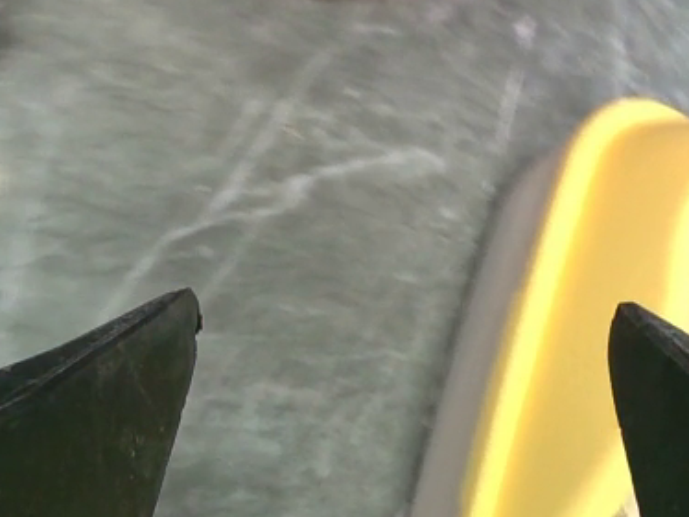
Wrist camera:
point (415,63) distance from lens	398 millimetres
point (422,321) distance from lens	394 millimetres
point (479,155) distance from lens	417 millimetres
point (409,0) distance from lens	397 millimetres
point (198,157) distance from lens	339 millimetres
point (487,378) distance from lens	338 millimetres
distance from camera to point (24,256)	305 millimetres
point (422,321)–point (415,63) distance	143 millimetres
